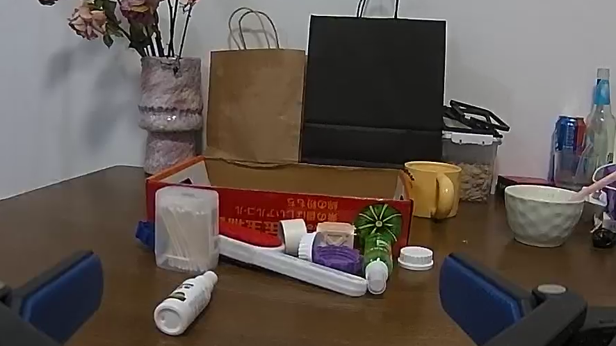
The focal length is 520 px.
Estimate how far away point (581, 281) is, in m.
0.49
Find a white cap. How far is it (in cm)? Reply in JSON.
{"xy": [377, 270], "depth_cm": 48.8}
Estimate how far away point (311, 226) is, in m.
0.60
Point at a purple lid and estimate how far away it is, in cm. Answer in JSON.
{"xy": [339, 258], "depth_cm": 53.3}
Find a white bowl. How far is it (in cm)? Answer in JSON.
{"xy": [544, 214], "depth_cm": 60.5}
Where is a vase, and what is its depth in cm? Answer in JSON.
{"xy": [169, 85], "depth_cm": 99.6}
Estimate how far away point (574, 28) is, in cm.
91.0
